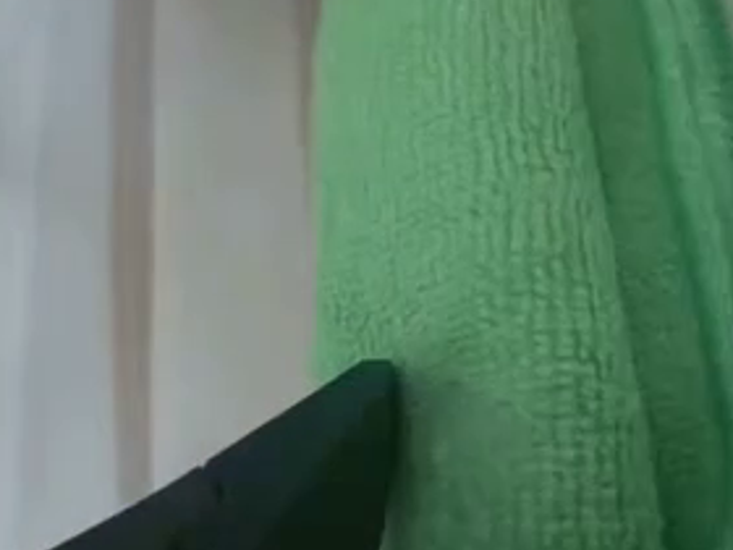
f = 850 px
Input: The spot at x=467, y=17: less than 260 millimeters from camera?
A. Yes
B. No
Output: A.
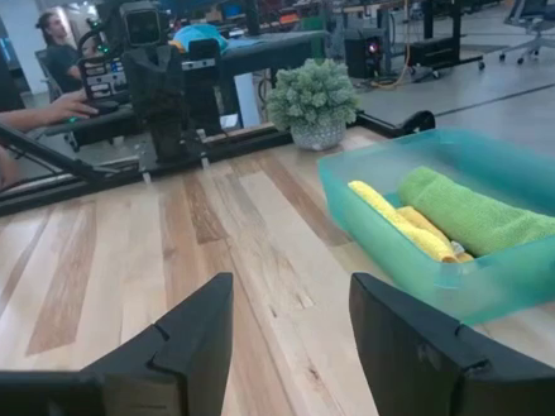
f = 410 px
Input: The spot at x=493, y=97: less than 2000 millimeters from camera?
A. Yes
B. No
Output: B.
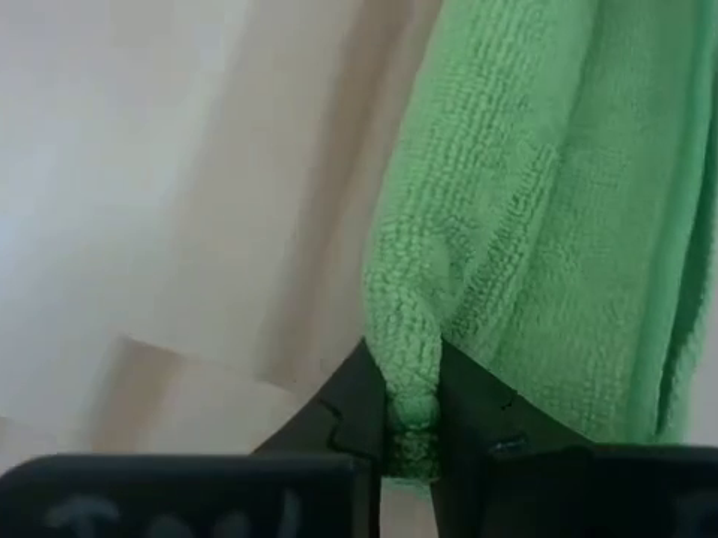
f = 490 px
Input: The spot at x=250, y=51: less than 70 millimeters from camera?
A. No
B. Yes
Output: A.
